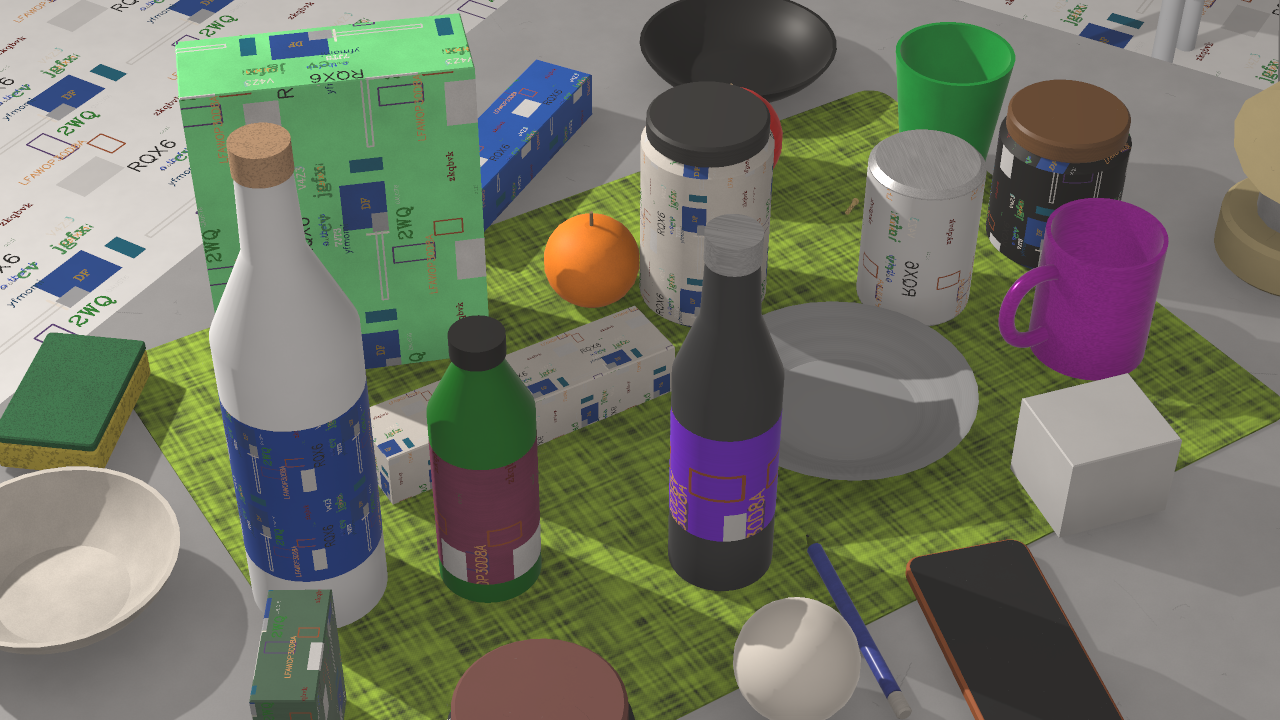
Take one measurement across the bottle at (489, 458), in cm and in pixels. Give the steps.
Real span ≈ 5.7 cm
Opposite edges: (430, 461), (537, 456)
Span in the image = √((537 − 430)² + (461 − 456)²) = 107 px
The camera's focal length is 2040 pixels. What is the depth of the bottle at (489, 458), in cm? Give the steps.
Distance from the camera = focal length × real span / span in the image = 2040 × 5.7 / 107 = 108.7 cm
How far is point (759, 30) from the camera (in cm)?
158.4
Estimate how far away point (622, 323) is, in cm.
127.3
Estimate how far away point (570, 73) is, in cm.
149.1
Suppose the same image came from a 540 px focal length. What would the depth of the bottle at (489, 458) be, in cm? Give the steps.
Distance from the camera = focal length × real span / span in the image = 540 × 5.7 / 107 = 28.8 cm
